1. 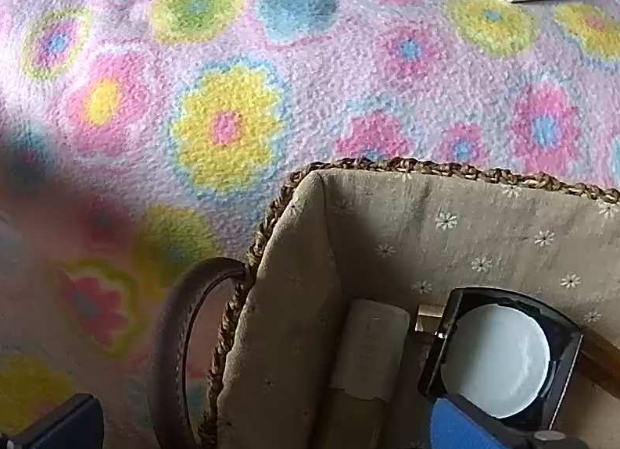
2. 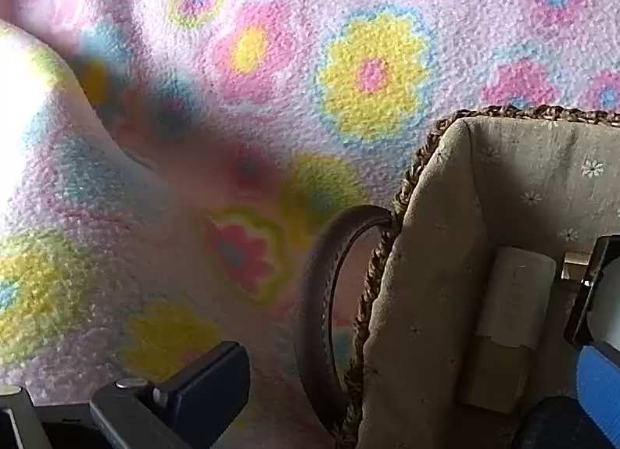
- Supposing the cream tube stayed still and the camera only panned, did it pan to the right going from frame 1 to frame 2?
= no
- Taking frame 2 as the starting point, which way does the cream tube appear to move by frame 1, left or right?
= left
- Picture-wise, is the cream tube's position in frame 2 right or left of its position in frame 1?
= right
